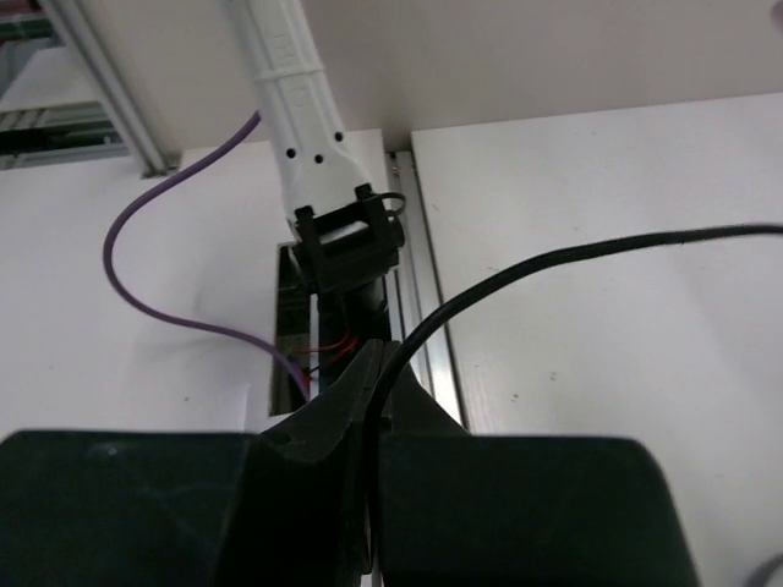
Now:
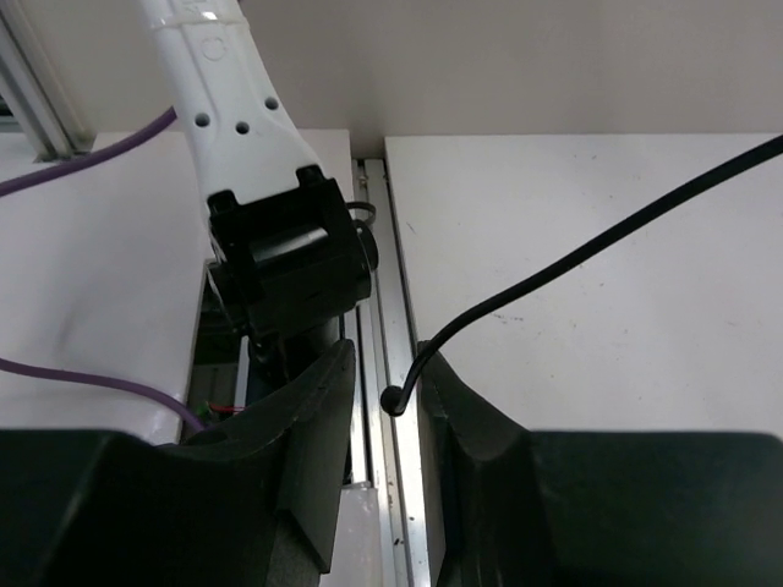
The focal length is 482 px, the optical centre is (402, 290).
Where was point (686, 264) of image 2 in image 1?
[668, 221]
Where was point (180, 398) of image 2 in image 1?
[272, 342]
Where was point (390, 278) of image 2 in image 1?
[421, 247]
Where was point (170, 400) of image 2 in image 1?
[265, 344]
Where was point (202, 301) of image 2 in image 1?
[279, 271]
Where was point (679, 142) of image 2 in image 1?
[672, 112]
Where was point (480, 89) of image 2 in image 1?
[488, 85]
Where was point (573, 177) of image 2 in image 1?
[573, 153]
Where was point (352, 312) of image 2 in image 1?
[392, 275]
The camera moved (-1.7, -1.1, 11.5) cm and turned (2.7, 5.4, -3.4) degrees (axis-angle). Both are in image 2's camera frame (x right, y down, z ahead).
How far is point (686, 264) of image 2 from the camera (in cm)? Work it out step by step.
In image 1: (668, 221)
Lens distortion: small
Without the rotation = (668, 221) rotated by (-2.7, -5.4, 3.4) degrees = (613, 260)
Shift in x = 613 - 686 = -73 px
Pixels from centre = 613 - 402 = 211 px
Depth = (focal length * move right - pixels from centre * move ahead) / shift = (482 * (-1.7) - 211 * 11.5) / (-73) = (-819.4 - 2426.5) / (-73) = -3245.9 / (-73) = 44.5 cm
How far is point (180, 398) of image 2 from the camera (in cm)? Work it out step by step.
In image 1: (272, 342)
Lens distortion: small
Without the rotation = (272, 342) rotated by (-2.7, -5.4, 3.4) degrees = (217, 358)
Shift in y = 358 - 398 = -40 px
Pixels from centre = 358 - 290 = 68 px
Depth = (focal length * move down - pixels from centre * move ahead) / shift = (482 * (-1.1) - 68 * 11.5) / (-40) = (-530.2 - 782) / (-40) = -1312.2 / (-40) = 32.8 cm
